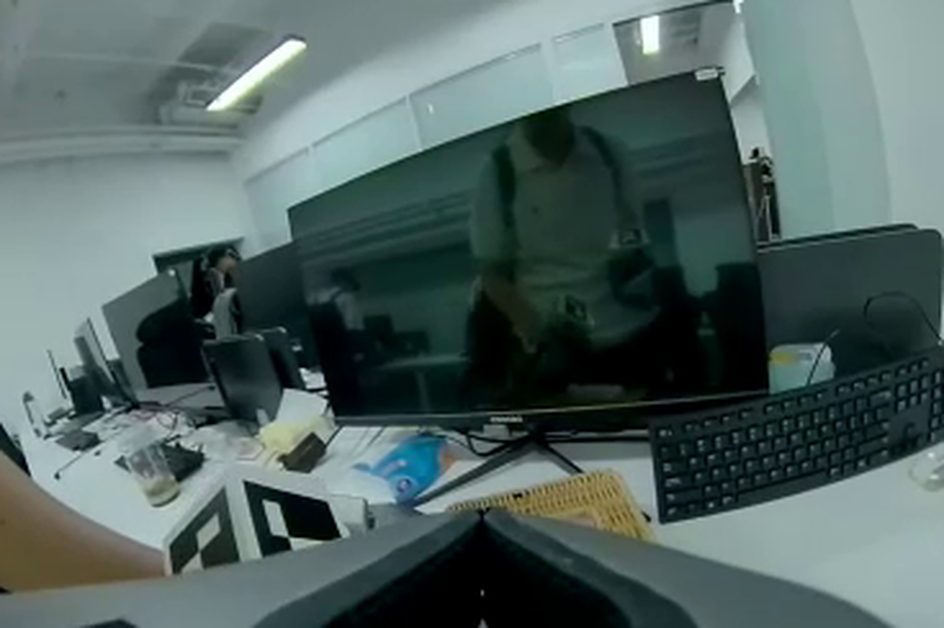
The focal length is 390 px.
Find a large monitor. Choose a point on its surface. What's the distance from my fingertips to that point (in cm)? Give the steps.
Where the fingertips would meet: pixel (467, 498), depth ≈ 10.7 cm
Large monitor: pixel (556, 268), depth ≈ 42.7 cm
Ahead = object depth - fingertip depth = 42.7 - 10.7 = 32.0 cm
Right of the fingertips ≈ 8.0 cm
Down from the fingertips ≈ -10.5 cm
Distance = √(ahead² + right² + down²) = √(32.0² + 8.0² + (-10.5)²) = 34.6 cm
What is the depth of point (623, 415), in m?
0.428
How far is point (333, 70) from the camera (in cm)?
291.1
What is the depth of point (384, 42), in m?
2.690
